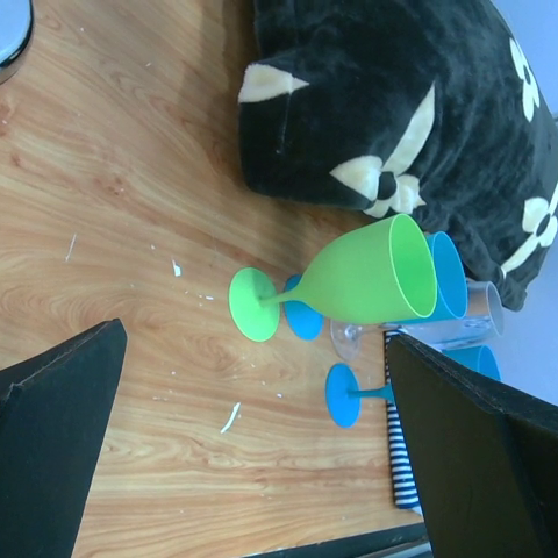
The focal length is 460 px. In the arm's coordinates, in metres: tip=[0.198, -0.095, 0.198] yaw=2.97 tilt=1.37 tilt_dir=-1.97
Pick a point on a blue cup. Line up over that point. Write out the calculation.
Blue cup: at (478, 359)
Where the gripper would land: (13, 392)
Offset right in the image ≈ 0.355 m
Offset up in the image ≈ 0.066 m
Image right, in the arm's axes = (cos(yaw), sin(yaw)) = (cos(2.97), sin(2.97)) = (-0.985, 0.171)
Image up, in the arm's axes = (-sin(yaw), cos(yaw)) = (-0.171, -0.985)
Move = offset right × image right + offset up × image up = 0.355 × (-0.985, 0.171) + 0.066 × (-0.171, -0.985) = (-0.361, -0.004) m
Target = tip + move = (0.198, -0.095) + (-0.361, -0.004) = (-0.163, -0.099) m
Length of the move = √((-0.361)² + (-0.004)²) = 0.361 m
Already lined up (within 0.02 m)? 0.361 ≥ 0.02, so no
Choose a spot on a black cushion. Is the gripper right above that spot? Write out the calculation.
Black cushion: at (385, 107)
Where the gripper would land: (13, 392)
Offset right in the image ≈ 0.192 m
Offset up in the image ≈ 0.260 m
Image right, in the arm's axes = (cos(yaw), sin(yaw)) = (cos(2.97), sin(2.97)) = (-0.985, 0.171)
Image up, in the arm's axes = (-sin(yaw), cos(yaw)) = (-0.171, -0.985)
Move = offset right × image right + offset up × image up = 0.192 × (-0.985, 0.171) + 0.260 × (-0.171, -0.985) = (-0.234, -0.223) m
Target = tip + move = (0.198, -0.095) + (-0.234, -0.223) = (-0.036, -0.318) m
Length of the move = √((-0.234)² + (-0.223)²) = 0.323 m
Lined up (within 0.02 m)? 0.323 ≥ 0.02, so no
